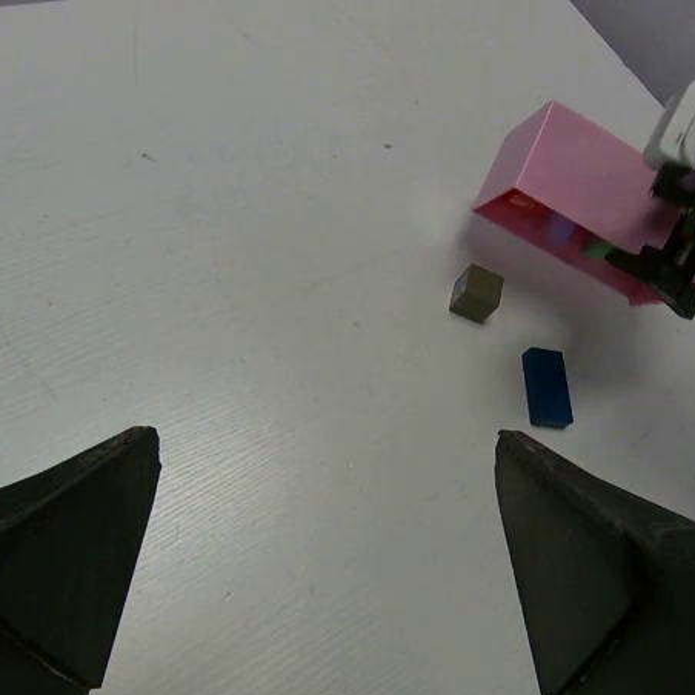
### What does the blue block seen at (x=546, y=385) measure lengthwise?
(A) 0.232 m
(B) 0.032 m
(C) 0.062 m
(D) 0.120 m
C

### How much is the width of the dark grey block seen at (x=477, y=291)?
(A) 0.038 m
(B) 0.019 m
A

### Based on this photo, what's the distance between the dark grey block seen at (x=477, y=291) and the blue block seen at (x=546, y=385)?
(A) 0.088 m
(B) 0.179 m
A

